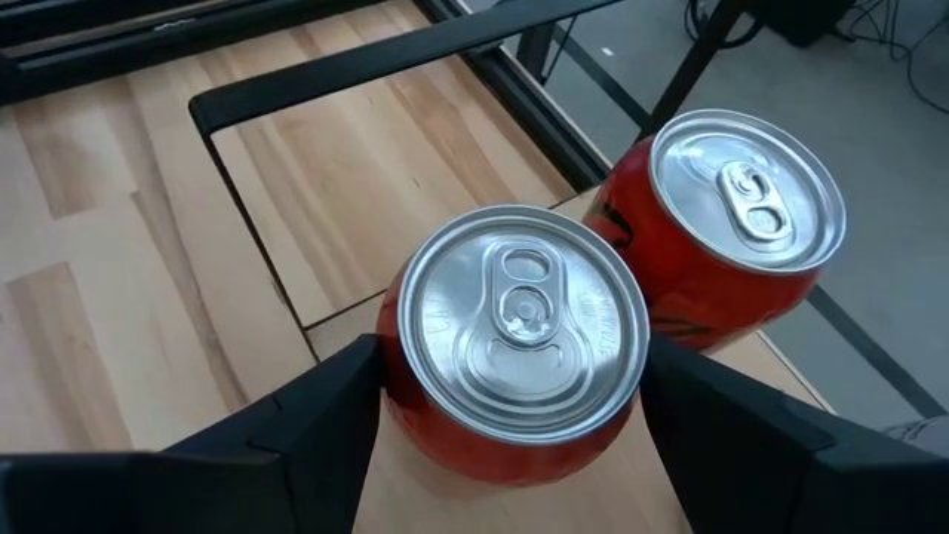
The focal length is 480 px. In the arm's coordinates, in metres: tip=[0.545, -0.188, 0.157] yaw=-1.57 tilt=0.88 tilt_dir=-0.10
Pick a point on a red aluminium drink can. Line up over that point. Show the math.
Red aluminium drink can: pixel (512, 328)
Going straight down, the gripper lands at: (517, 351)
Error right in the picture ≈ -0.003 m
Error up in the picture ≈ 0.000 m
Picture right, in the arm's axes = (cos(yaw), sin(yaw)) = (cos(-1.57), sin(-1.57)) = (0.001, -1.000)
Picture up, in the arm's axes = (-sin(yaw), cos(yaw)) = (1.000, 0.001)
Move = error right × picture right + error up × picture up = -0.003 × (0.001, -1.000) + 0.000 × (1.000, 0.001) = (0.000, 0.003) m
Goal = tip + move = (0.545, -0.188) + (0.000, 0.003) = (0.545, -0.185) m
Length of the move = √(0.000² + 0.003²) = 0.003 m
Lined up before the move (within 0.02 m)? 0.003 < 0.02, so yes
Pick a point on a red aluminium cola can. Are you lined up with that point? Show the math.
Red aluminium cola can: pixel (716, 212)
Going straight down, the gripper lands at: (517, 351)
Error right in the picture ≈ 0.052 m
Error up in the picture ≈ 0.035 m
Picture right, in the arm's axes = (cos(yaw), sin(yaw)) = (cos(-1.57), sin(-1.57)) = (0.001, -1.000)
Picture up, in the arm's axes = (-sin(yaw), cos(yaw)) = (1.000, 0.001)
Move = error right × picture right + error up × picture up = 0.052 × (0.001, -1.000) + 0.035 × (1.000, 0.001) = (0.035, -0.052) m
Goal = tip + move = (0.545, -0.188) + (0.035, -0.052) = (0.580, -0.240) m
Length of the move = √(0.035² + (-0.052)²) = 0.063 m
Lined up (within 0.02 m)? 0.063 ≥ 0.02, so no
